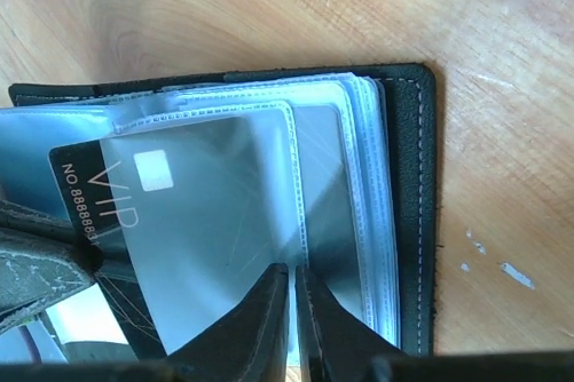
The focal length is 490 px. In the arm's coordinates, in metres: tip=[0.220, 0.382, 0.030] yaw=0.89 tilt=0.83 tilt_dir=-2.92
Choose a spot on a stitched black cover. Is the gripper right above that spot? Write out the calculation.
Stitched black cover: pixel (407, 80)
Where the gripper would land: (319, 253)
Error right in the image: about 0.032 m
Error up in the image: about 0.059 m
Image right, in the arm's axes = (cos(yaw), sin(yaw)) = (cos(0.89), sin(0.89)) = (0.629, 0.777)
Image up, in the arm's axes = (-sin(yaw), cos(yaw)) = (-0.777, 0.629)
Move = error right * image right + error up * image up = 0.032 * (0.629, 0.777) + 0.059 * (-0.777, 0.629) = (-0.026, 0.062) m
New position = tip + move = (0.220, 0.382) + (-0.026, 0.062) = (0.194, 0.444) m
Distance to move = sqrt((-0.026)^2 + 0.062^2) = 0.067 m
Lined up (within 0.02 m)? 0.067 >= 0.02, so no
